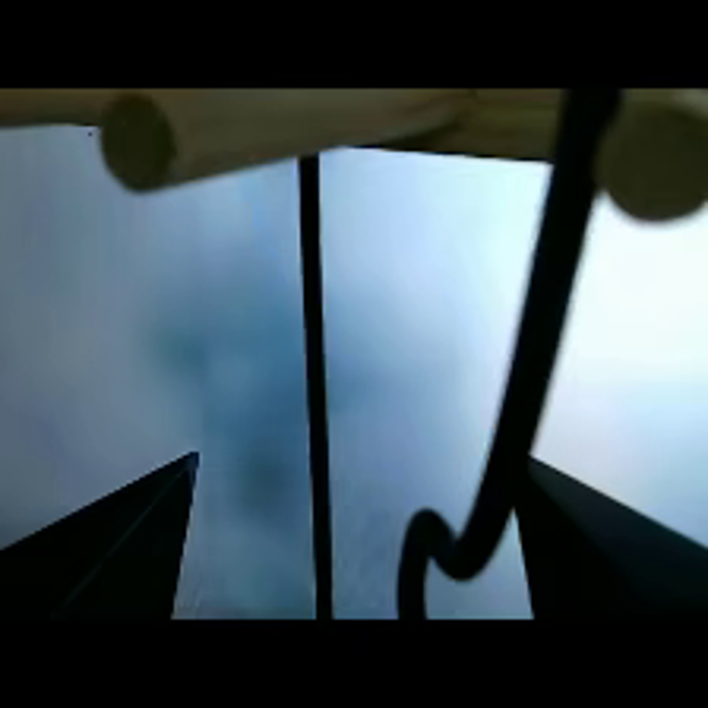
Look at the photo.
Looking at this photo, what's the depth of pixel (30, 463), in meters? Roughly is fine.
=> Looks like 0.26 m.
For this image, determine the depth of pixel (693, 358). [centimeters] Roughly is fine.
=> Roughly 17 cm from the viewpoint.
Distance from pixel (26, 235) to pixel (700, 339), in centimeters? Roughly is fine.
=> About 19 cm.
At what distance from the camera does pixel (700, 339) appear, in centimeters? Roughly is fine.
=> That's 16 cm.
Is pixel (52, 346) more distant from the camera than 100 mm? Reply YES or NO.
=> YES
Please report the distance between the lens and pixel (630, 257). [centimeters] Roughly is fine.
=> The depth is 16 cm.
